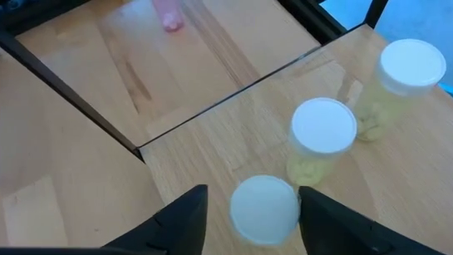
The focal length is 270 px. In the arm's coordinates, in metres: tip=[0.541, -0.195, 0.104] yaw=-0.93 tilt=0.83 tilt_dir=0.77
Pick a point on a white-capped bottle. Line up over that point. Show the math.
White-capped bottle: pixel (266, 210)
Spot straight below the gripper: (254, 199)
Gap right in the image: about 0.005 m
Gap up in the image: about -0.006 m
Image right, in the arm's axes = (cos(yaw), sin(yaw)) = (cos(-0.93), sin(-0.93)) = (0.598, -0.802)
Image up, in the arm's axes = (-sin(yaw), cos(yaw)) = (0.802, 0.598)
Move = gap right * image right + gap up * image up = 0.005 * (0.598, -0.802) + (-0.006) * (0.802, 0.598) = (-0.002, -0.008) m
Goal = tip + move = (0.541, -0.195) + (-0.002, -0.008) = (0.539, -0.203) m
Distance to move = sqrt((-0.002)^2 + (-0.008)^2) = 0.008 m
Lined up before moving (within 0.02 m)? 0.008 < 0.02, so yes
